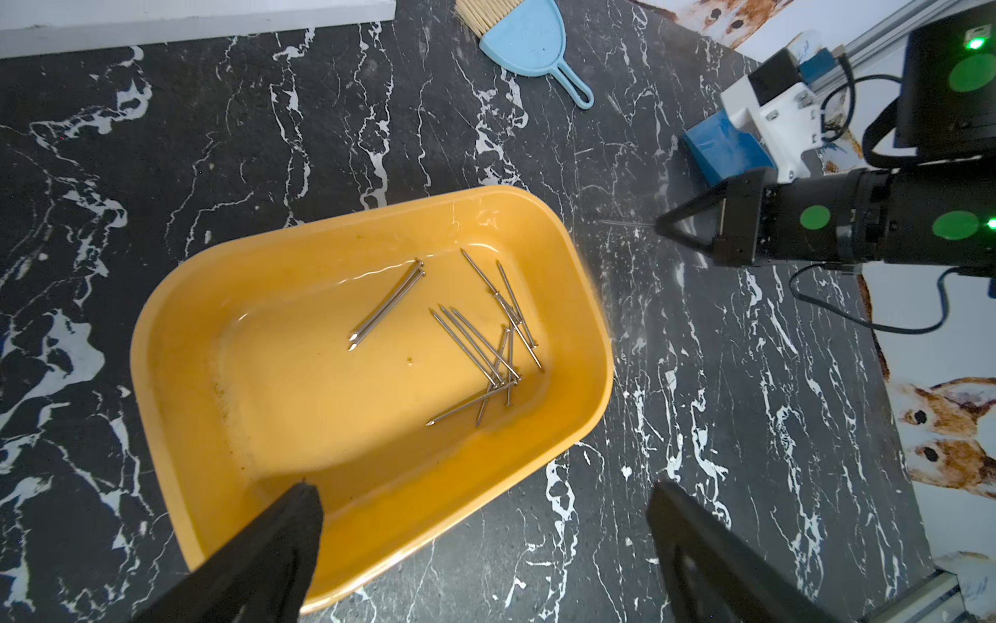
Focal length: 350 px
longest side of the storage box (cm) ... 24.4
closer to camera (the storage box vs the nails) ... storage box
